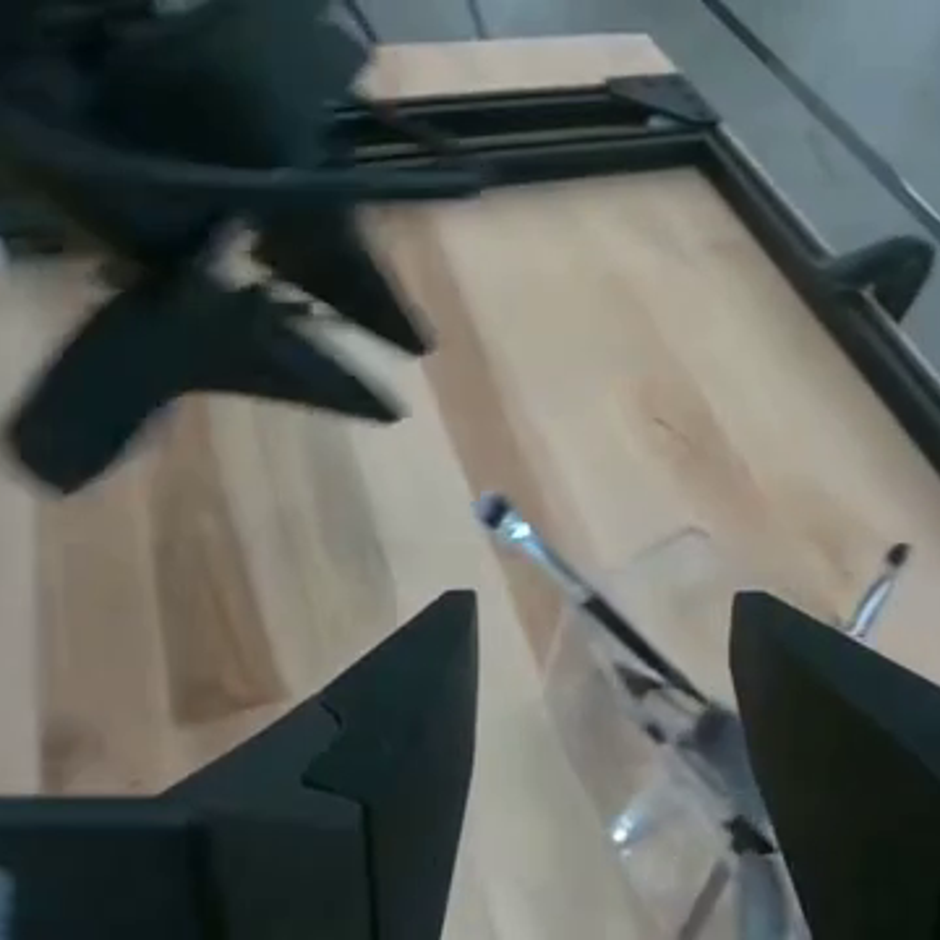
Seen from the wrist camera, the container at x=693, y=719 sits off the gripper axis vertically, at 8.7 cm down.
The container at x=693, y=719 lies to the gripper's right.
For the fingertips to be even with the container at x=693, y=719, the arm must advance 9.4 cm.
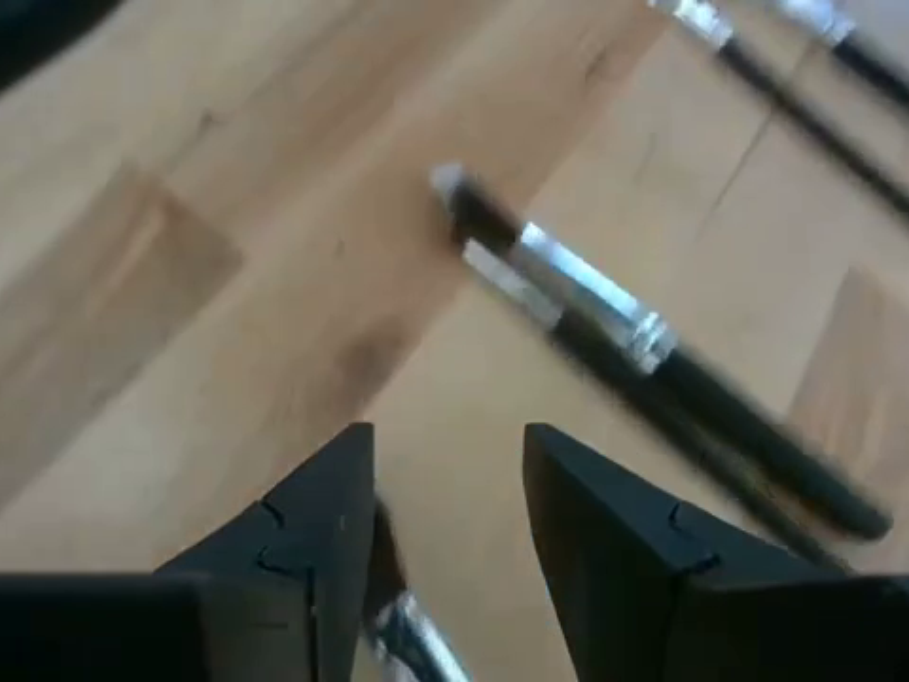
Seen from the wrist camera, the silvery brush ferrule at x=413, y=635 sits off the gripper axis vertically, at 4.5 cm down.
